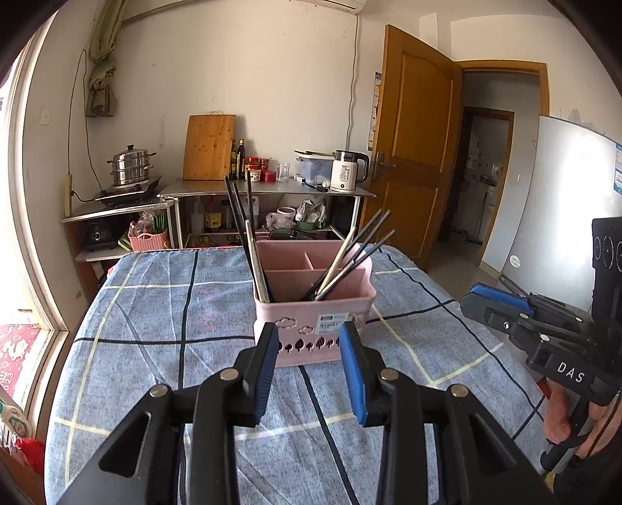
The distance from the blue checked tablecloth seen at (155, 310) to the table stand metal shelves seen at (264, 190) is 94 cm.
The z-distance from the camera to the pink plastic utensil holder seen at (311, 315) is 27 cm.
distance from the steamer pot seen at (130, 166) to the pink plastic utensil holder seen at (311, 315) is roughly 129 cm
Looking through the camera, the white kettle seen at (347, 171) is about 121 cm away.
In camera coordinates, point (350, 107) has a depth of 143 cm.
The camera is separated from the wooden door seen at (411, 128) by 127 cm.
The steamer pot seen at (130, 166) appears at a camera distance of 92 cm.
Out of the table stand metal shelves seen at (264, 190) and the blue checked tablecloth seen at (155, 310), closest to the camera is the blue checked tablecloth.
